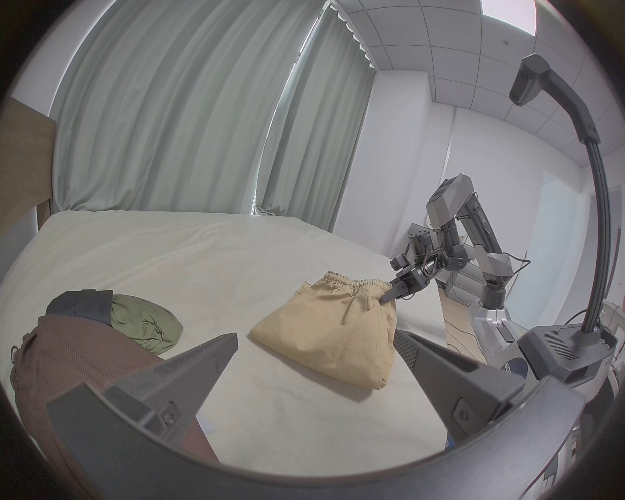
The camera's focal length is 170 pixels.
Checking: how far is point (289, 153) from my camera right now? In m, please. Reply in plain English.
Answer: It's about 1.38m away.
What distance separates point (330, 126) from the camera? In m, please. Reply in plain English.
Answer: Depth: 1.62m.
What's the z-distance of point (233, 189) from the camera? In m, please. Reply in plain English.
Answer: 1.19m, roughly.
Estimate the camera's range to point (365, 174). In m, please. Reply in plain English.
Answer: It's roughly 2.12m from the lens.
